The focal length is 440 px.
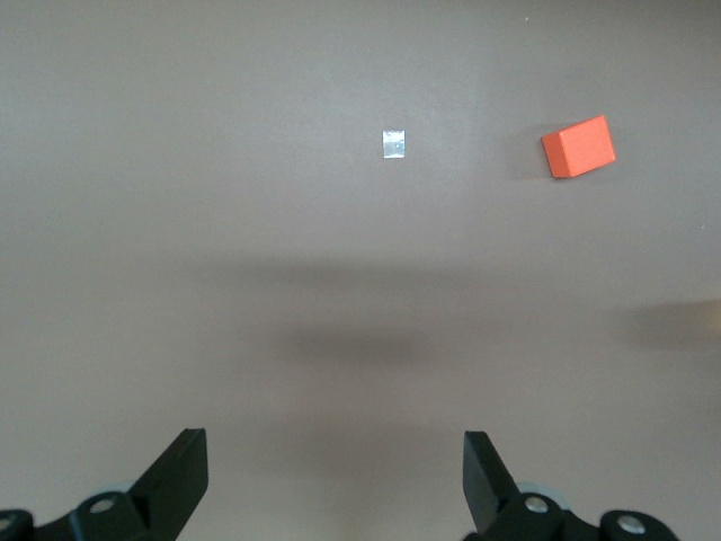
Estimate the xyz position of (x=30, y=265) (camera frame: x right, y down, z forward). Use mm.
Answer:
(-411, -12, 533)

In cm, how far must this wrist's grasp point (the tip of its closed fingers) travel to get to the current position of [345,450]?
44.7

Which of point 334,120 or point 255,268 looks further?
point 255,268

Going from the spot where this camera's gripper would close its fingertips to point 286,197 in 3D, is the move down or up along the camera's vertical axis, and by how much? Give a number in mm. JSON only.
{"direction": "up", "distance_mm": 153}

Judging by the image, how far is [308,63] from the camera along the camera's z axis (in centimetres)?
48.5

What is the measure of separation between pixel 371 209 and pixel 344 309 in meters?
0.127

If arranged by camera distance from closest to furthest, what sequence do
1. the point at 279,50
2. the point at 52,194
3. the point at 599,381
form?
the point at 279,50, the point at 52,194, the point at 599,381

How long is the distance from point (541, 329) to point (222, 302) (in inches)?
15.65

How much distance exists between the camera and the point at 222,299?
539 mm

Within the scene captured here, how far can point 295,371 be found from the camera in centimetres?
55.7

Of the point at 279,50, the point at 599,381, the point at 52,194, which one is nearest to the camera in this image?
the point at 279,50

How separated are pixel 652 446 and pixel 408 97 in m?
0.547

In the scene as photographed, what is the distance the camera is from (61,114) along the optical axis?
1.633 feet

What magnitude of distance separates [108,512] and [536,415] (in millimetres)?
559

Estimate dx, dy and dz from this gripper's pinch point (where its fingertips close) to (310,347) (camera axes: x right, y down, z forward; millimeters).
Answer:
(-57, 29, 386)

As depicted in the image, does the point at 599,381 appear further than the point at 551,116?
Yes

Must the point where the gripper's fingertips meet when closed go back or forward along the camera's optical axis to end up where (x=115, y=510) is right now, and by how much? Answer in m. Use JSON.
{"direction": "back", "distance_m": 0.062}

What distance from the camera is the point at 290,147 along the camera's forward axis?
0.502 m

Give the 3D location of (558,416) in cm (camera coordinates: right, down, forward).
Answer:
(25.3, 18.4, 56.5)

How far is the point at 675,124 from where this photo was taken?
493mm

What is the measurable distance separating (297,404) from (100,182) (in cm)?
36.1

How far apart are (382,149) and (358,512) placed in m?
0.480

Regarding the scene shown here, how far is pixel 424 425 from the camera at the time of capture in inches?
22.41

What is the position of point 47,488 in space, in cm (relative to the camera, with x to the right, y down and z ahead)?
(-43.3, 29.2, 59.3)

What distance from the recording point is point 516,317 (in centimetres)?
54.0

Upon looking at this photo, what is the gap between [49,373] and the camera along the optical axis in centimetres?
56.1
